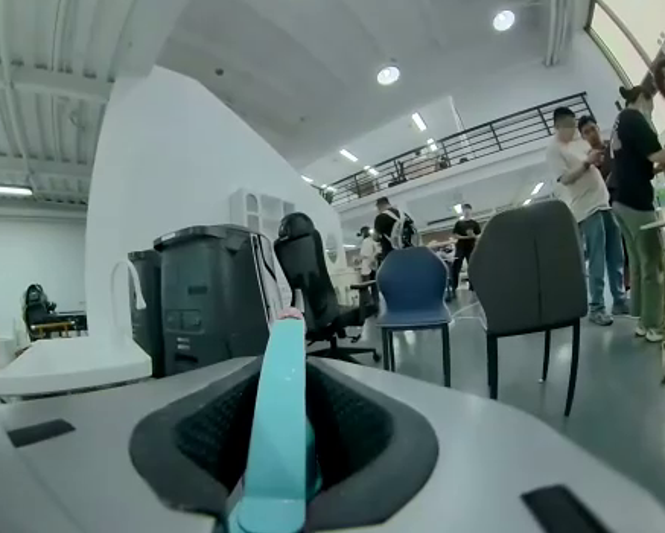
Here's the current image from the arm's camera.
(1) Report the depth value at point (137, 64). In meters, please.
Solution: about 0.90 metres
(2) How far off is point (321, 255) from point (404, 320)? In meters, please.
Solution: about 0.59 metres
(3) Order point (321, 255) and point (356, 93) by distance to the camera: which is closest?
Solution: point (321, 255)
